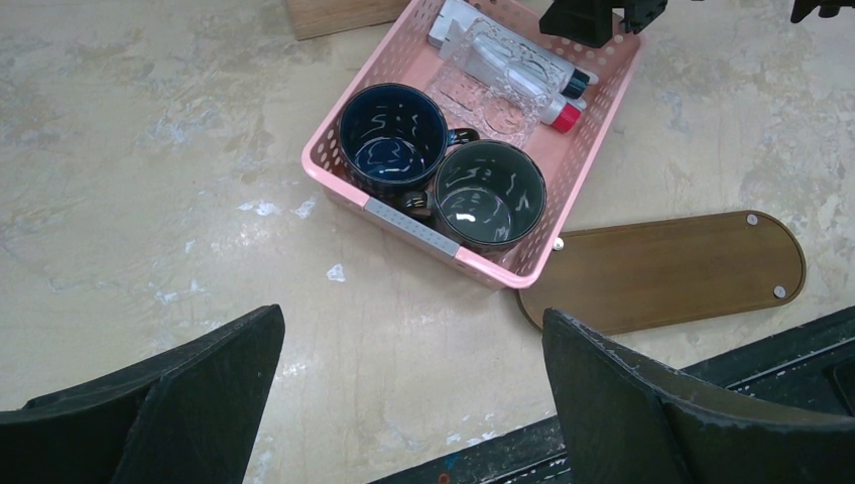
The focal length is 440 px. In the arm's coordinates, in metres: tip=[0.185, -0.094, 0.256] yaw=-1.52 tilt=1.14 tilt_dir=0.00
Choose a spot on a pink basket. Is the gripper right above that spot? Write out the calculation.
Pink basket: at (404, 63)
Going straight down, the gripper lands at: (391, 352)
Offset right in the picture ≈ 0.002 m
Offset up in the picture ≈ 0.285 m
Picture right, in the arm's axes = (cos(yaw), sin(yaw)) = (cos(-1.52), sin(-1.52)) = (0.051, -0.999)
Picture up, in the arm's axes = (-sin(yaw), cos(yaw)) = (0.999, 0.051)
Move = offset right * picture right + offset up * picture up = 0.002 * (0.051, -0.999) + 0.285 * (0.999, 0.051) = (0.285, 0.013) m
New position = tip + move = (0.185, -0.094) + (0.285, 0.013) = (0.470, -0.081) m
Length of the move = sqrt(0.285^2 + 0.013^2) = 0.285 m
Lined up (within 0.02 m)? 0.285 >= 0.02, so no
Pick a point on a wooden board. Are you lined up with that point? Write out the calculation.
Wooden board: at (639, 276)
Going straight down, the gripper lands at: (391, 352)
Offset right in the picture ≈ 0.232 m
Offset up in the picture ≈ 0.070 m
Picture right, in the arm's axes = (cos(yaw), sin(yaw)) = (cos(-1.52), sin(-1.52)) = (0.051, -0.999)
Picture up, in the arm's axes = (-sin(yaw), cos(yaw)) = (0.999, 0.051)
Move = offset right * picture right + offset up * picture up = 0.232 * (0.051, -0.999) + 0.070 * (0.999, 0.051) = (0.082, -0.228) m
New position = tip + move = (0.185, -0.094) + (0.082, -0.228) = (0.267, -0.322) m
Length of the move = sqrt(0.082^2 + (-0.228)^2) = 0.242 m
Lined up (within 0.02 m)? 0.242 >= 0.02, so no
